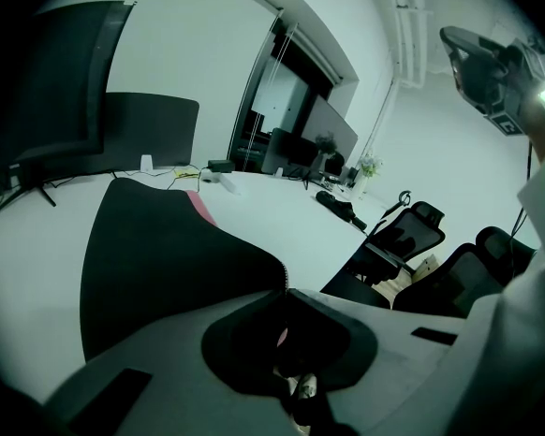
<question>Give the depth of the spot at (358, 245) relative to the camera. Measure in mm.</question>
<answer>Roughly 442 millimetres from the viewpoint.</answer>
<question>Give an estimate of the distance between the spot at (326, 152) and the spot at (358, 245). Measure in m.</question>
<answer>Somewhere around 0.659 metres.</answer>
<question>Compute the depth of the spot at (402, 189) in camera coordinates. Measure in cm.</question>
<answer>182.1 centimetres, roughly.</answer>
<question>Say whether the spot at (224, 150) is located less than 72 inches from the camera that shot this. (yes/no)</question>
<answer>yes</answer>
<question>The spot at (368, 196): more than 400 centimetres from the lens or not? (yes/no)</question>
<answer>no</answer>
